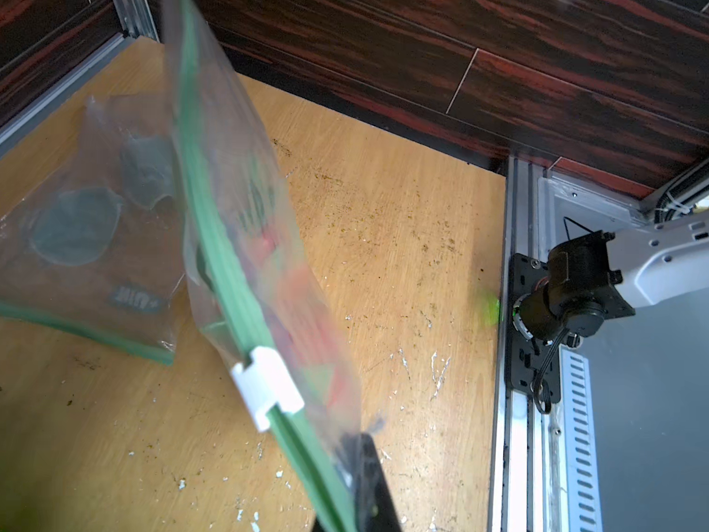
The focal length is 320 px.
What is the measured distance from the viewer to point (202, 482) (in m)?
0.30

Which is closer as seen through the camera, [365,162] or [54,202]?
[54,202]

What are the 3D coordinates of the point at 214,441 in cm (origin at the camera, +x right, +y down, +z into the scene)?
(-14.4, 16.8, 31.9)

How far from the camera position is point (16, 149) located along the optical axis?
0.41m

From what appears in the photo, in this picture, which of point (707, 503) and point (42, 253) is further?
point (707, 503)

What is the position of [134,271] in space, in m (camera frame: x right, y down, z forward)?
(-0.264, 0.006, 0.373)

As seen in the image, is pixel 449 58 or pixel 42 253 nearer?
pixel 42 253

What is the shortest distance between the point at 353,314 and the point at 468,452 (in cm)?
20.0

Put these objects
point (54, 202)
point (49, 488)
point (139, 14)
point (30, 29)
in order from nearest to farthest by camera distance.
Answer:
point (49, 488), point (54, 202), point (30, 29), point (139, 14)

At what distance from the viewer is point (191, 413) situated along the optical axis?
326mm

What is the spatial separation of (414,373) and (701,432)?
1.335 ft

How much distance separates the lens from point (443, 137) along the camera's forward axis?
61.4 cm

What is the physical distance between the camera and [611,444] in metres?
0.40

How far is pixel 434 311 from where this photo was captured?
17.26 inches

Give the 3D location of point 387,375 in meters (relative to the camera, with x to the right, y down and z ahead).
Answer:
(0.040, 0.125, 0.387)

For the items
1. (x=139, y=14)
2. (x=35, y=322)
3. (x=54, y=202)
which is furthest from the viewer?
(x=139, y=14)

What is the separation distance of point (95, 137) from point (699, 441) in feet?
2.96

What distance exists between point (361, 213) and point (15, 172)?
18.03 inches

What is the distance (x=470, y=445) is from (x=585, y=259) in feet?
0.77

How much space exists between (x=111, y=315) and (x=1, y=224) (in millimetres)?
173

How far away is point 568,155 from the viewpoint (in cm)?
58.4

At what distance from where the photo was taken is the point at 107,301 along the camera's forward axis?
0.35 m

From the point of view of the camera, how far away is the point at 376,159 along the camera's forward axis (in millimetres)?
543
